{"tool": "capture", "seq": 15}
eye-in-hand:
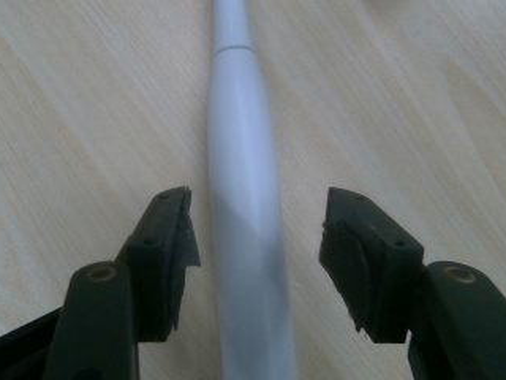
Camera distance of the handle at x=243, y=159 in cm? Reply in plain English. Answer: The handle at x=243, y=159 lies at roughly 11.9 centimetres from the camera.
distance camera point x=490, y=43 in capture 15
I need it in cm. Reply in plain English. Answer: Point x=490, y=43 in capture 15 lies at roughly 16.1 centimetres from the camera.
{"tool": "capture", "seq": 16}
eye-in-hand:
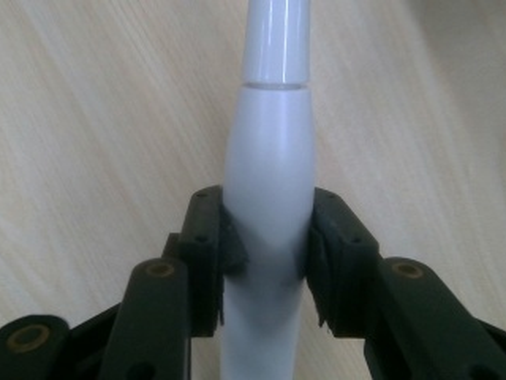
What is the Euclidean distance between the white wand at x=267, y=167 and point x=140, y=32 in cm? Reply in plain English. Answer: The white wand at x=267, y=167 and point x=140, y=32 are 9.1 centimetres apart.
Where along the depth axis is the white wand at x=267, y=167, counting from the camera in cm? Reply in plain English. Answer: In this image, the depth of the white wand at x=267, y=167 is roughly 8.0 centimetres.
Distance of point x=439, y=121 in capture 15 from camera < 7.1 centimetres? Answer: nope
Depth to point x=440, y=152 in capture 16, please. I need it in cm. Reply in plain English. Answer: The range from the camera to point x=440, y=152 in capture 16 is 14.6 centimetres.
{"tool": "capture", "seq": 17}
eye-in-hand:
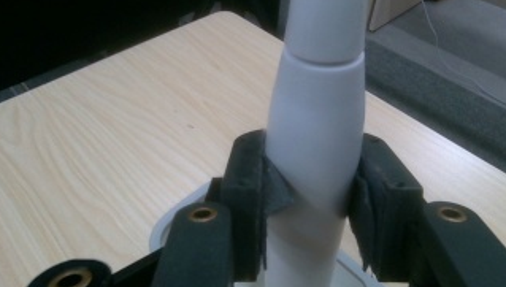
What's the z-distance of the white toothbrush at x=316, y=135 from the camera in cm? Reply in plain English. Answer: Relative to the camera, the white toothbrush at x=316, y=135 sits at a depth of 8.0 centimetres.
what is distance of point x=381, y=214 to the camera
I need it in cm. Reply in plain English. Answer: The depth of point x=381, y=214 is 7.5 centimetres.
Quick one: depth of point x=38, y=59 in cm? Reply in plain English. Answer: The camera sees point x=38, y=59 at a depth of 55.1 centimetres.
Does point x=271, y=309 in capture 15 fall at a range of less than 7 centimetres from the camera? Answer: nope
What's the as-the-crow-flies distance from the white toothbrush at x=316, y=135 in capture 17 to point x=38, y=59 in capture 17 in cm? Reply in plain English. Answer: In the real scene, the white toothbrush at x=316, y=135 in capture 17 and point x=38, y=59 in capture 17 are separated by 60.0 centimetres, point to point.
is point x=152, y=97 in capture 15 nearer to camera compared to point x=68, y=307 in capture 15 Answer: nope
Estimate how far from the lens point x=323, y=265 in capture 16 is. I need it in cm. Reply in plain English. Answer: The estimated depth of point x=323, y=265 in capture 16 from the camera is 8.2 centimetres.
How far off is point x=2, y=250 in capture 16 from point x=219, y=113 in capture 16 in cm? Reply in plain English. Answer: The Euclidean distance from point x=219, y=113 in capture 16 to point x=2, y=250 in capture 16 measures 11.0 centimetres.
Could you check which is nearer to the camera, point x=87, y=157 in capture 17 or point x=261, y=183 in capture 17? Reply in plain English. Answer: Of the two, point x=87, y=157 in capture 17 and point x=261, y=183 in capture 17, the one nearest the camera is point x=261, y=183 in capture 17.
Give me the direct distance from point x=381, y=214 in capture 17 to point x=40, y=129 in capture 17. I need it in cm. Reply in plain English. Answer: The distance of point x=381, y=214 in capture 17 from point x=40, y=129 in capture 17 is about 42.7 centimetres.
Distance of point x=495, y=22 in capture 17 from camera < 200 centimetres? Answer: yep
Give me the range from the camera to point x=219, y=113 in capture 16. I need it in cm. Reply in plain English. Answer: Looking through the camera, point x=219, y=113 in capture 16 is about 13.8 centimetres away.
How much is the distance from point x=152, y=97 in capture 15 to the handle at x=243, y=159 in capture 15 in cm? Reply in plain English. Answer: The vector from point x=152, y=97 in capture 15 to the handle at x=243, y=159 in capture 15 has a length of 4.7 centimetres.
